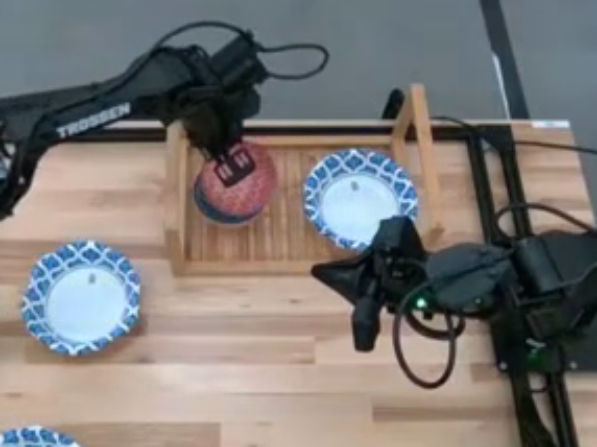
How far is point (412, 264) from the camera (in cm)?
68.0
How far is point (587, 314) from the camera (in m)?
0.878
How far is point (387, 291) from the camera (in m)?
0.736
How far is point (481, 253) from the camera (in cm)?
63.6
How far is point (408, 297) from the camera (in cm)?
72.7
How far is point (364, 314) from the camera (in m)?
0.685
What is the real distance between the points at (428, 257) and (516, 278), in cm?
9.6
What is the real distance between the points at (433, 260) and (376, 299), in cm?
8.4
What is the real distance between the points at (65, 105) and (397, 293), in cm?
43.1
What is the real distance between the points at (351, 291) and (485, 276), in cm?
17.6
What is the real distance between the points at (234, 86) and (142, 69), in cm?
12.8
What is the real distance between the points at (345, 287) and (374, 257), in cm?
4.8
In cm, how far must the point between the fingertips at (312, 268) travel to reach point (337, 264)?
3.1
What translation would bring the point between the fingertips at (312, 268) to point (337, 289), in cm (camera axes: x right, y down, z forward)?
2.6, 2.3, -2.3
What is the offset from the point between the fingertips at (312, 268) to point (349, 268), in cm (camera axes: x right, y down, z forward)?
4.3, -0.1, -1.4
